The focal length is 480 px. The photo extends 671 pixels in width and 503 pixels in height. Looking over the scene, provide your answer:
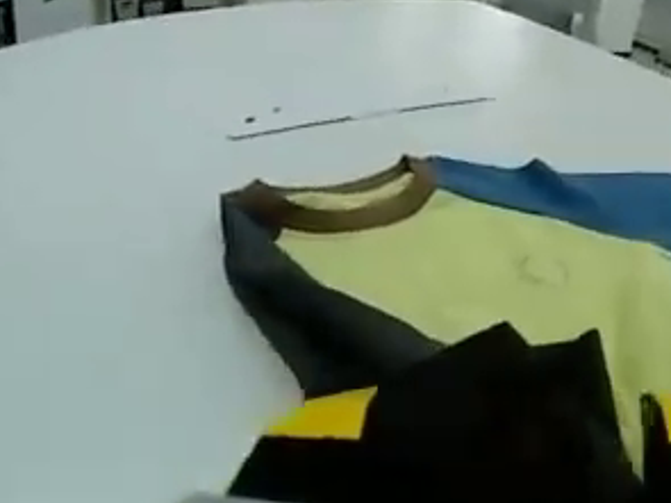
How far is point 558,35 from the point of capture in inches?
32.33

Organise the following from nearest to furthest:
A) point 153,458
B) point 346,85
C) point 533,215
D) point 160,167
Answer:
point 153,458 → point 533,215 → point 160,167 → point 346,85

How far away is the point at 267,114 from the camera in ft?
1.47

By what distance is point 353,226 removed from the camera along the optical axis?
301 millimetres

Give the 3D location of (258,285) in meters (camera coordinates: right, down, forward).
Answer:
(-0.039, 0.017, 0.237)

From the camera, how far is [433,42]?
69.1 cm

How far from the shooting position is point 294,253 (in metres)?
0.28

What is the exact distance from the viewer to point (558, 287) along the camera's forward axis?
24.8 centimetres

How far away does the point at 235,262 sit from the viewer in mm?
253

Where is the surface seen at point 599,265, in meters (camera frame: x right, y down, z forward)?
(0.159, 0.011, 0.261)

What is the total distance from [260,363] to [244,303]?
0.106 ft

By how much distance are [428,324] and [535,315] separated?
57 mm

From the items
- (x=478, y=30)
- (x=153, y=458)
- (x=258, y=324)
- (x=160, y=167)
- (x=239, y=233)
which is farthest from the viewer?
(x=478, y=30)

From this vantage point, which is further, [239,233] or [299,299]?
[239,233]

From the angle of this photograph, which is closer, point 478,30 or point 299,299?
point 299,299

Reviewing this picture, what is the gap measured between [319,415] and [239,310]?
0.15 metres

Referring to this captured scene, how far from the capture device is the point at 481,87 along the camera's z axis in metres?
0.53

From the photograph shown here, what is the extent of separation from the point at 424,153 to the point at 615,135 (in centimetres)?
22.6

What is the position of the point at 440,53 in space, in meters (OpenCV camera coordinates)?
(0.139, -0.282, 0.634)

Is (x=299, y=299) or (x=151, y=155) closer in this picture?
(x=299, y=299)

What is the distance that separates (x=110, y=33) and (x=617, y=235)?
2.787 ft

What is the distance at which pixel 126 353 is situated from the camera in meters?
0.23

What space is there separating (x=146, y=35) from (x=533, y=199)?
690mm
